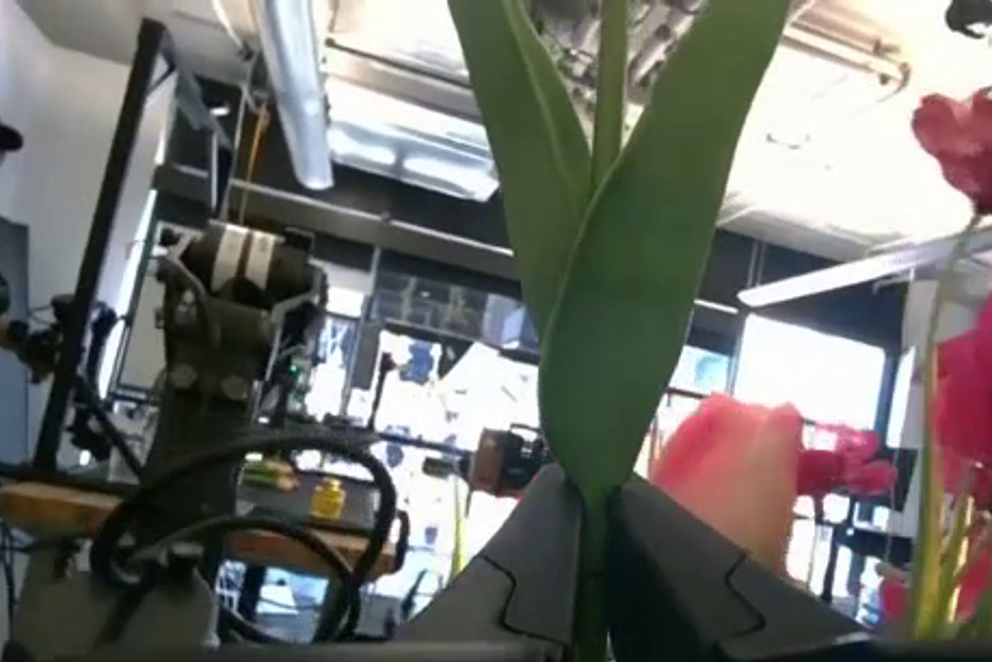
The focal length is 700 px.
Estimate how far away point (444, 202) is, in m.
4.778
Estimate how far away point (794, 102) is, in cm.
344.5
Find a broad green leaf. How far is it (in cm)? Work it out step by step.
Pixel: (617, 327)
Edges: (589, 214), (705, 256)
Span in the image = √((705 - 589)² + (256 - 214)²) = 123 px
Actual span ≈ 1.8 cm
Distance = focal length × actual span / span in the image = 700 × 1.8 / 123 = 10.2 cm
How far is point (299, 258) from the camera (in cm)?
42.6
